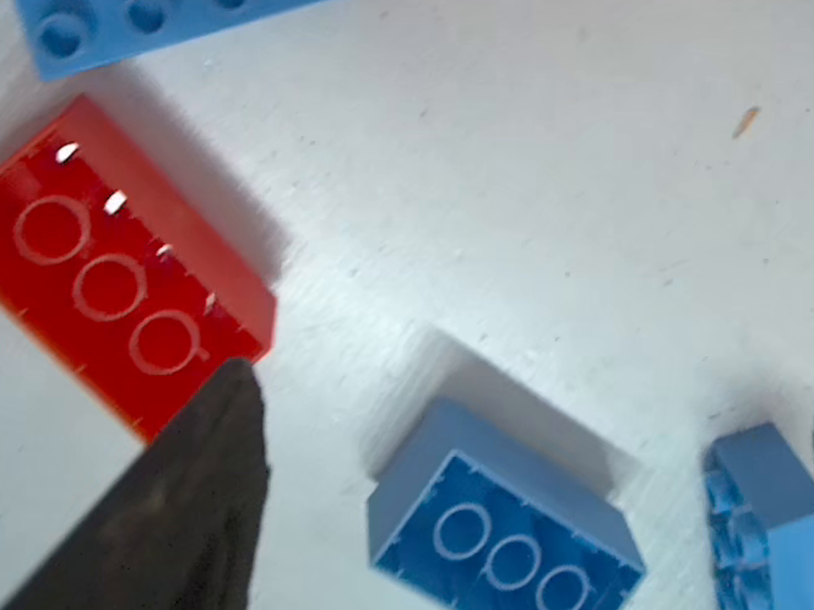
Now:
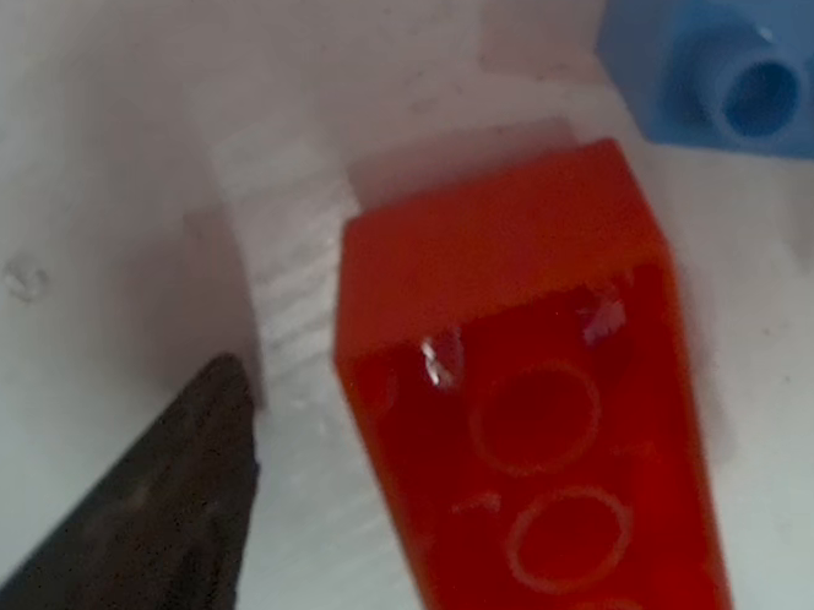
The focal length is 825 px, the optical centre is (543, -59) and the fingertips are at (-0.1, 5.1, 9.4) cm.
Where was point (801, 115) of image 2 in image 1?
[85, 36]
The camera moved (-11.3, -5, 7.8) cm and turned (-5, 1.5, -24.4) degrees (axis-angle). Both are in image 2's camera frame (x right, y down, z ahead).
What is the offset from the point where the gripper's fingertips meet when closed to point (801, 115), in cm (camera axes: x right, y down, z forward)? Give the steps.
In image 1: (85, 36)
Lens distortion: small
With the camera's turn undone = (85, 36) rotated by (5, -1.5, 24.4) degrees = (72, -239)
Parallax in x = 72 - 801 = -729 px
Pixels from centre = 72 - 543 = -471 px
Depth = (focal length * move right - pixels from centre * move ahead) / parallax = (825 * (-11.3) - (-471) * 7.8) / (-729) = (-9322.5 - (-3673.8)) / (-729) = -5648.7 / (-729) = 7.7 cm
Right of the camera = (x - centre x) * depth / focal length = (801 - 543) * 7.7 / 825 = 2.4 cm
Down from the camera = (y - centre y) * depth / focal length = (115 - (-59)) * 7.7 / 825 = 1.6 cm
Offset = (right, down, depth) - fingertips = (2.4, 1.6, 7.7) - (-0.1, 5.1, 9.4) = (2.5, -3.5, -1.7) cm
If I closed now, would that point be between the fingertips? no
